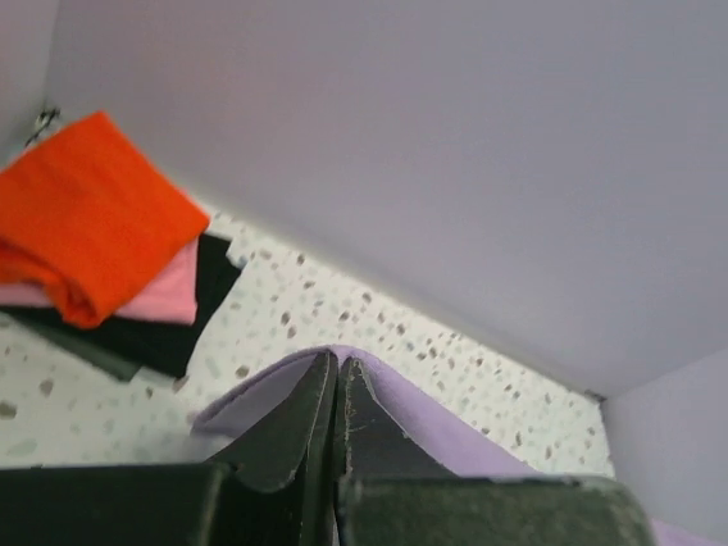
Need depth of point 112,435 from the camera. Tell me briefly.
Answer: The estimated depth of point 112,435 from the camera is 50.8 centimeters.
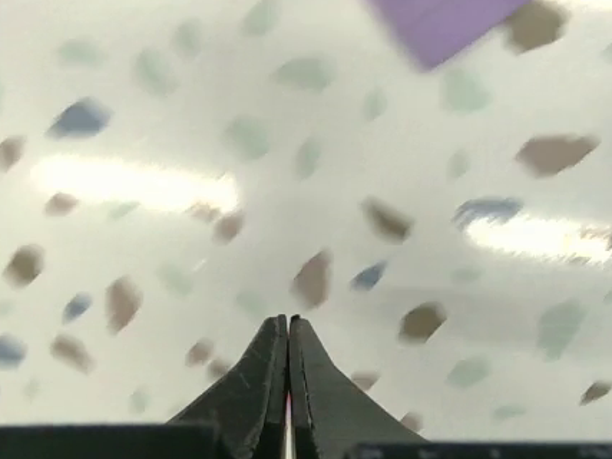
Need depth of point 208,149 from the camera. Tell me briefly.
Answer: The estimated depth of point 208,149 from the camera is 18.3 centimeters.
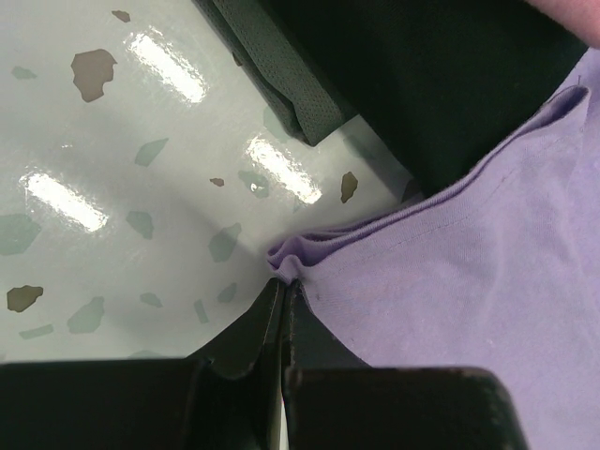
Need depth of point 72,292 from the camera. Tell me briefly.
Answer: The estimated depth of point 72,292 from the camera is 13.1 centimeters.
